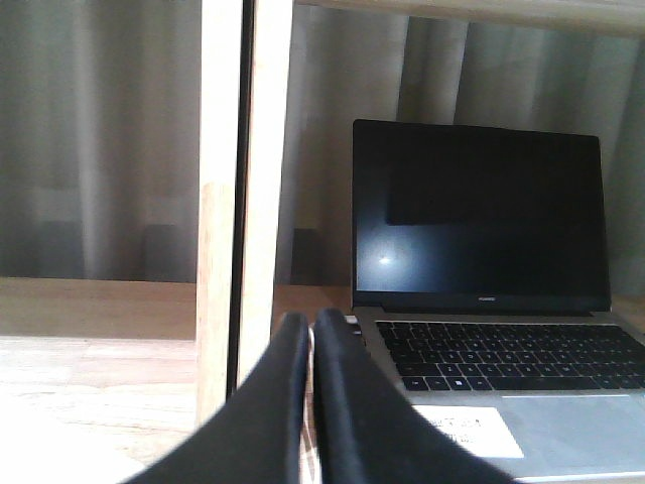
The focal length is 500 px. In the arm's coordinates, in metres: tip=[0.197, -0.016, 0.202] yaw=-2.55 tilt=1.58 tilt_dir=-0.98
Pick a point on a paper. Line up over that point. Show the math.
Paper: pixel (478, 428)
Spot straight below the gripper: (311, 343)
Gap right in the image ≈ 0.145 m
Gap up in the image ≈ 0.191 m (measured in the arm's xy plane; from this camera angle, the point appears below the landing spot)
Image right, in the arm's axes = (cos(yaw), sin(yaw)) = (cos(-2.55), sin(-2.55)) = (-0.830, -0.558)
Image up, in the arm's axes = (-sin(yaw), cos(yaw)) = (0.558, -0.830)
Move = gap right × image right + gap up × image up = 0.145 × (-0.830, -0.558) + 0.191 × (0.558, -0.830) = (-0.014, -0.239) m
New position = tip + move = (0.197, -0.016) + (-0.014, -0.239) = (0.183, -0.255) m
Distance to move = √((-0.014)² + (-0.239)²) = 0.239 m
Lined up already (within 0.02 m)? 0.239 ≥ 0.02, so no
